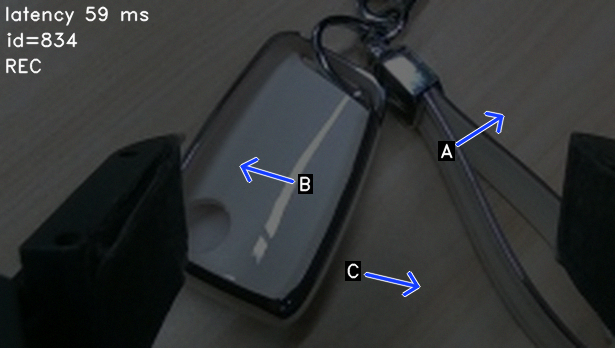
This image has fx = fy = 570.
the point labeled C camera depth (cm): 13.4
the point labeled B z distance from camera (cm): 13.6
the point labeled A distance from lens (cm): 15.0
